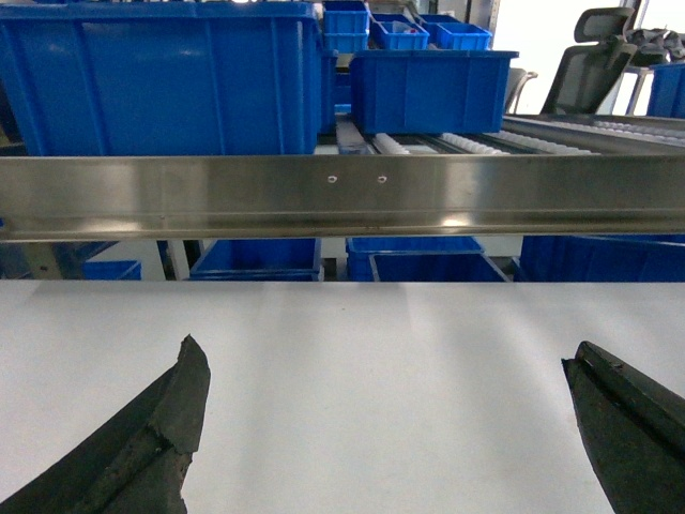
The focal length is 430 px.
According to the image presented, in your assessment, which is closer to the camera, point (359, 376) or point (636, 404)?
point (636, 404)

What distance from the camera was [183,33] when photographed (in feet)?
1.425

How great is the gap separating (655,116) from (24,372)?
150.8cm

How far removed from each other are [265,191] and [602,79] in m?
1.899

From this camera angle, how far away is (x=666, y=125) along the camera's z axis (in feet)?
3.672

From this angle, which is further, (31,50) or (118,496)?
(31,50)

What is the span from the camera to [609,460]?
3.33 inches

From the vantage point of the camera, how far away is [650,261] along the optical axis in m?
0.839

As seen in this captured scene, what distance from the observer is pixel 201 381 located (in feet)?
0.318

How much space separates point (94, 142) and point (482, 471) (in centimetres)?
51.3

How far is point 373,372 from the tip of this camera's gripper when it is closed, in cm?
35.9

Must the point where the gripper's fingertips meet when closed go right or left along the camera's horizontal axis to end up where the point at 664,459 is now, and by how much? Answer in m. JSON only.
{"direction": "right", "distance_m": 0.042}

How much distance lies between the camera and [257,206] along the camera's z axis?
50.1 centimetres

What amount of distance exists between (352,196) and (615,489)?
1.449 feet

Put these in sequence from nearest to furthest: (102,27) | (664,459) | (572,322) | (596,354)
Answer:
(664,459) → (596,354) → (102,27) → (572,322)

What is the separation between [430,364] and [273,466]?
19.1 centimetres

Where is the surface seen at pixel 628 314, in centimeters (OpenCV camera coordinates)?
(35.3, 6.0, 54.8)

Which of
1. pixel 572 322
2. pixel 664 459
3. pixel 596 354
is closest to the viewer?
pixel 664 459

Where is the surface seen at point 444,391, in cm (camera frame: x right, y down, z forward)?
(9.2, 12.3, 42.8)

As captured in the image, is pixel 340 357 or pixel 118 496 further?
pixel 340 357

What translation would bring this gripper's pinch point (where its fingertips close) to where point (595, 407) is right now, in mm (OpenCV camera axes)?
(41, 6, -12)

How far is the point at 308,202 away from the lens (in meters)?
0.504

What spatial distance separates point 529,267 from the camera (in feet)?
3.406

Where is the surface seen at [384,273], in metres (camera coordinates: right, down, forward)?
(0.094, 0.019, 1.223)

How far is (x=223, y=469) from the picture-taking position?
1.155 feet

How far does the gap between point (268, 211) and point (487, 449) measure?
0.335 metres

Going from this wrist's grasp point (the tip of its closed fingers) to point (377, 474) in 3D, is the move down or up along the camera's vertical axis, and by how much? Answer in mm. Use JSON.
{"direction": "down", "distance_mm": 146}
